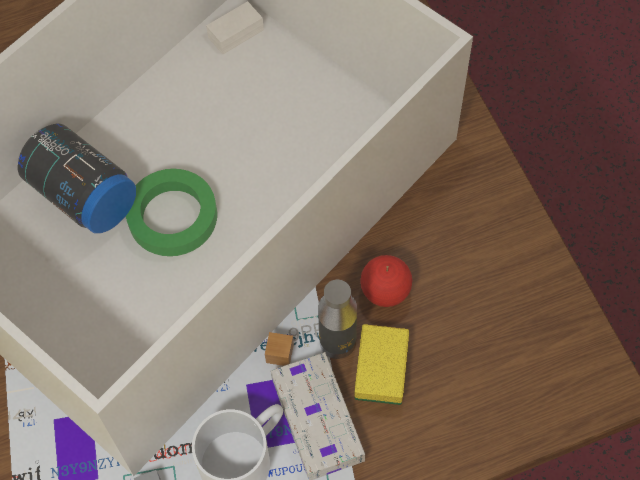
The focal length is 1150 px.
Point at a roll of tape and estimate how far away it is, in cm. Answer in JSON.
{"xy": [184, 237], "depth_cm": 143.1}
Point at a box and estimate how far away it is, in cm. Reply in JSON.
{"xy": [317, 416], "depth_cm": 131.9}
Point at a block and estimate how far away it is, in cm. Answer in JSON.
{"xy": [235, 27], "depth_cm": 157.6}
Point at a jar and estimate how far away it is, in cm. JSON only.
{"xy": [76, 178], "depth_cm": 138.3}
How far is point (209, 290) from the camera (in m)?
1.18
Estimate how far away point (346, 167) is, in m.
1.26
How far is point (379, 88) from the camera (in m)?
1.55
